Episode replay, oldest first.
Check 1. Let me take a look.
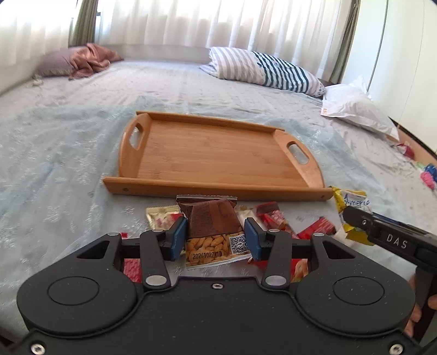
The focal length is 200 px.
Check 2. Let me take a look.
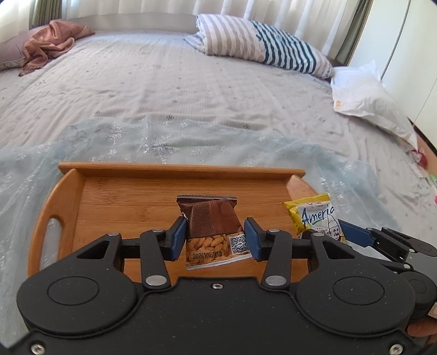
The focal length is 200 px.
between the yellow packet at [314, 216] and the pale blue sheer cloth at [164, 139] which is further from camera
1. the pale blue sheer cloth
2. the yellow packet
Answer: 1
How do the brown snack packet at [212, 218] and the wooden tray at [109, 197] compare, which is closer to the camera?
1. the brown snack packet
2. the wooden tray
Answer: 1
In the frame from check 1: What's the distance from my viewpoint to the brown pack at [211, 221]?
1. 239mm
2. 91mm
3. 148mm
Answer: 3
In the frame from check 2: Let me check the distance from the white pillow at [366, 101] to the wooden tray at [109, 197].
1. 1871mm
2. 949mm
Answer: 2
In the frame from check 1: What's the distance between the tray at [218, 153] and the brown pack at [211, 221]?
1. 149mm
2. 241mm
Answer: 2
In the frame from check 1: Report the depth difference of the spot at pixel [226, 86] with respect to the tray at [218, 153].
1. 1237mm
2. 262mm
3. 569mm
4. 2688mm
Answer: 3
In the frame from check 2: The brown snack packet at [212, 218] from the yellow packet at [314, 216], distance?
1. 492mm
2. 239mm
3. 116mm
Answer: 3
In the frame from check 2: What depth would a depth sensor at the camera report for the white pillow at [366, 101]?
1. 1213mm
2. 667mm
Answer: 2
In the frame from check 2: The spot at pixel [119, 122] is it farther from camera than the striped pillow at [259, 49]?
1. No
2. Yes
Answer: 1
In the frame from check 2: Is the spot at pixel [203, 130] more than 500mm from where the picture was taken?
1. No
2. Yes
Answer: 1
